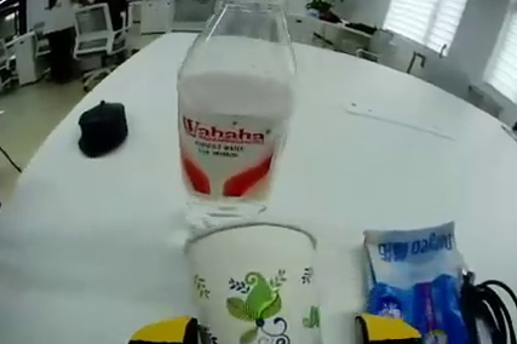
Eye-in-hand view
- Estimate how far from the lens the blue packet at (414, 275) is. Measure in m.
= 0.182
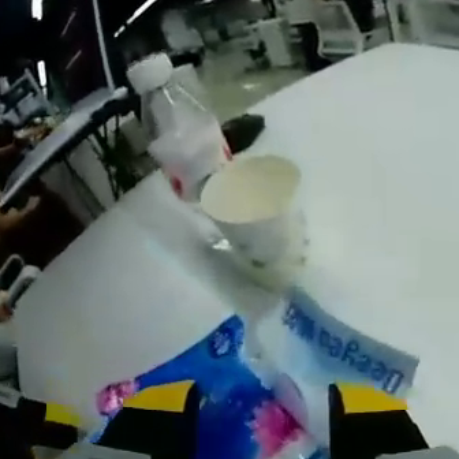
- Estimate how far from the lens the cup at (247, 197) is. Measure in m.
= 0.181
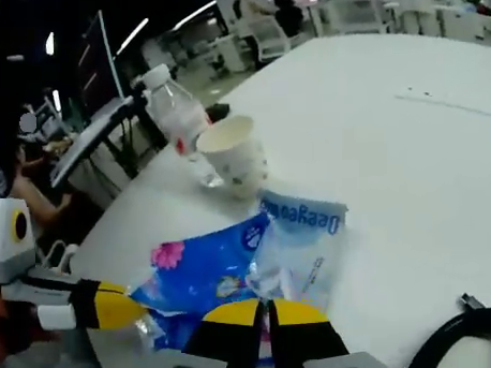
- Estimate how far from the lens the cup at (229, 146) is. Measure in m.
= 0.212
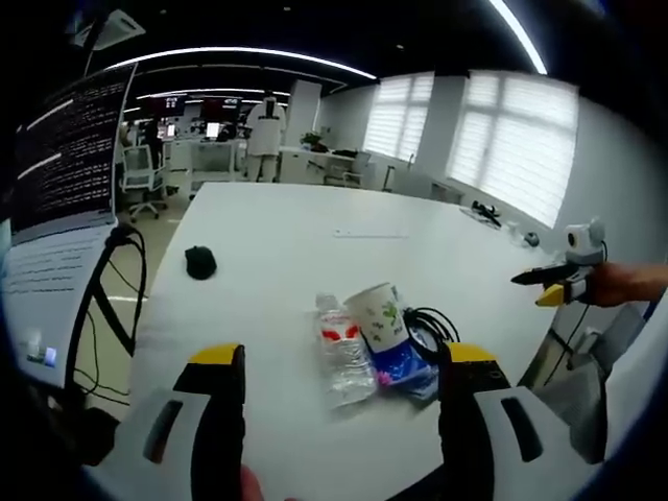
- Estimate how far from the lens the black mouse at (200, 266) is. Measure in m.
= 0.356
